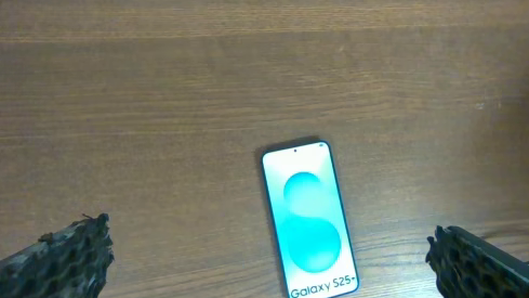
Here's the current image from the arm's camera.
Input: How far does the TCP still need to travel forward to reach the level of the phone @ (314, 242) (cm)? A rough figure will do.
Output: That'd be 20 cm.
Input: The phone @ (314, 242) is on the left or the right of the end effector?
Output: Looks like right.
